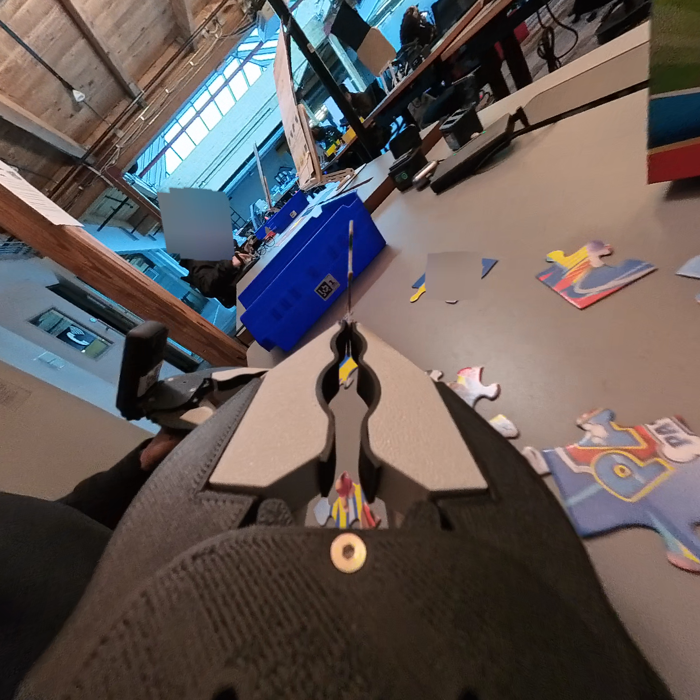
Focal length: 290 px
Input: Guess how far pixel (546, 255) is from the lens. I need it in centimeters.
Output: 24.9 centimeters.
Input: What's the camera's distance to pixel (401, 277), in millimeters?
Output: I'd say 407 millimeters.
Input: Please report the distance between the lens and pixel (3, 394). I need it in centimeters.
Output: Maybe 299.2 centimeters.
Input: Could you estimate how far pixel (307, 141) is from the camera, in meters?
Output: That's 1.052 meters.
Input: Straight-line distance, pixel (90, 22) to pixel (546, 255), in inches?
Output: It comes to 214.5 inches.
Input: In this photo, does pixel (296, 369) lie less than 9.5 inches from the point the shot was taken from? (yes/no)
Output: Yes
